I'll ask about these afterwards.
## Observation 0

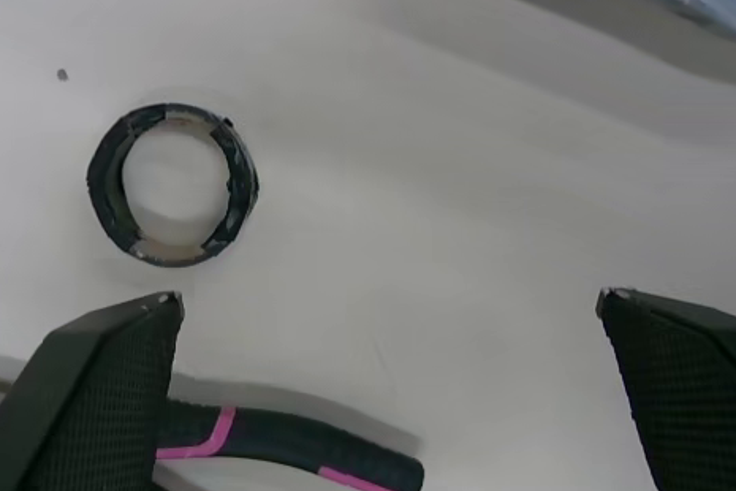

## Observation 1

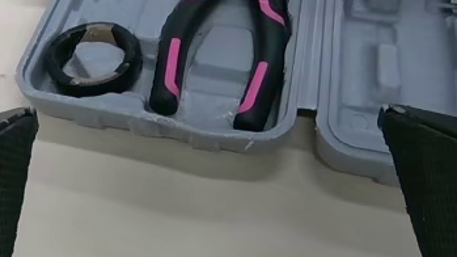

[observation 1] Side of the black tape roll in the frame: left.
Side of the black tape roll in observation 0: left.
